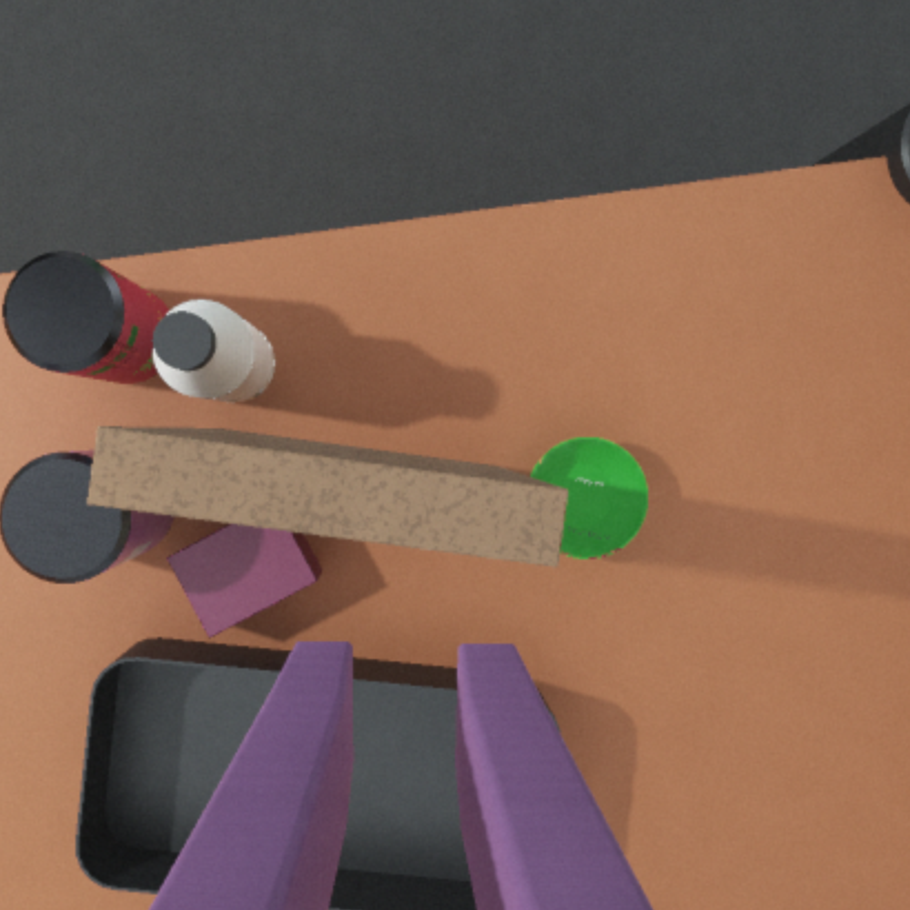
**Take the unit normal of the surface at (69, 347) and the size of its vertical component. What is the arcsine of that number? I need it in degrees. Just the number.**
90

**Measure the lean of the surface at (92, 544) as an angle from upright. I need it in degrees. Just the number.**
90

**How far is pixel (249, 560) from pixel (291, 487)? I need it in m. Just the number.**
0.22

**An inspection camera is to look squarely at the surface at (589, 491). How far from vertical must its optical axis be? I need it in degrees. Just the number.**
0

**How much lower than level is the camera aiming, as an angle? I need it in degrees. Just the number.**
85

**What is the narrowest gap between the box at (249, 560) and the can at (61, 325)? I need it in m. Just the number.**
0.11

